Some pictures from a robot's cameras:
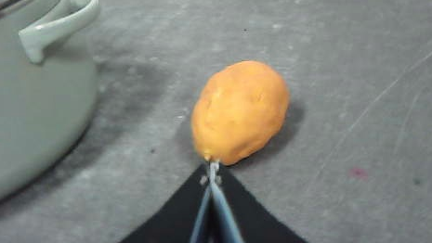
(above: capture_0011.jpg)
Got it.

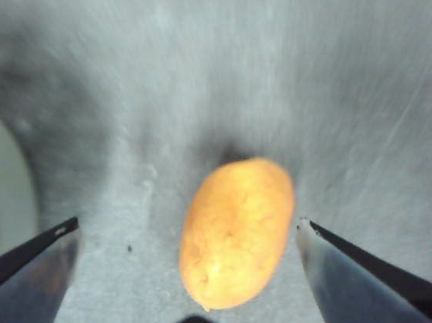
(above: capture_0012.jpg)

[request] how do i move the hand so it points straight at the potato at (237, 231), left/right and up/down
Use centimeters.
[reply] Right 2.5 centimetres / down 2.9 centimetres
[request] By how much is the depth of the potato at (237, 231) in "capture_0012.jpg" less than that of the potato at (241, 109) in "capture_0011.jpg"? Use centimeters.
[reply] 10.4 centimetres
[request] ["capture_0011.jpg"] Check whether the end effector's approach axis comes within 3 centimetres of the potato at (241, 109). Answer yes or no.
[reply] No
